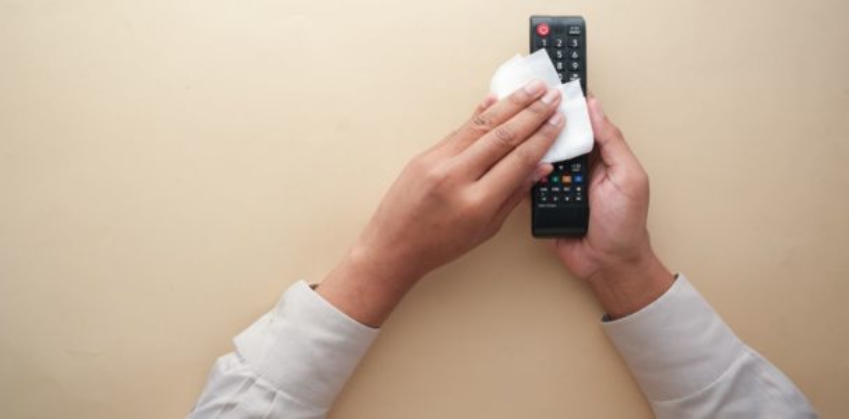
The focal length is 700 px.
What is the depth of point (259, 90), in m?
0.63
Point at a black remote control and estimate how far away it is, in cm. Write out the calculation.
Position in the image: (567, 175)
Edge pixels: (559, 16), (562, 236)
Apparent span = sqrt((562 - 559)^2 + (236 - 16)^2) = 220 px
True span: about 18.3 cm
Distance from the camera = focal length * true span / apparent span = 700 * 18.3 / 220 = 58.2 cm
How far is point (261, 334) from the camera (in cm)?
57.3
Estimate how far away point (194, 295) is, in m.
0.63
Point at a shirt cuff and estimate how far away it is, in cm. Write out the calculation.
Position in the image: (675, 344)
Edge pixels: (610, 340), (743, 345)
Apparent span = sqrt((743 - 610)^2 + (345 - 340)^2) = 133 px
True span: about 10.9 cm
Distance from the camera = focal length * true span / apparent span = 700 * 10.9 / 133 = 57.4 cm
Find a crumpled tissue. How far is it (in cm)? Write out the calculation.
Position in the image: (569, 102)
Edge pixels: (513, 57), (589, 150)
Apparent span = sqrt((589 - 513)^2 + (150 - 57)^2) = 120 px
True span: about 9.7 cm
Distance from the camera = focal length * true span / apparent span = 700 * 9.7 / 120 = 56.6 cm
